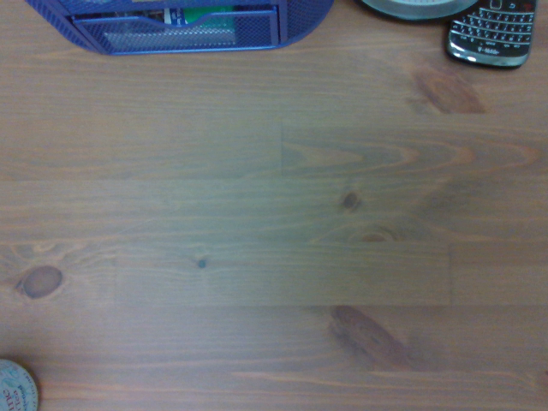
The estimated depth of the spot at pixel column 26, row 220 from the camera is 14.7in.
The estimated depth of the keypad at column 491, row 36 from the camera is 14.3in.
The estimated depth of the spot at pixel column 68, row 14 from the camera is 12.7in.
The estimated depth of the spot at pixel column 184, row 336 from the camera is 14.5in.
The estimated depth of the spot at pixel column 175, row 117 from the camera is 14.8in.
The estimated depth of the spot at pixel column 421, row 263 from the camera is 14.6in.
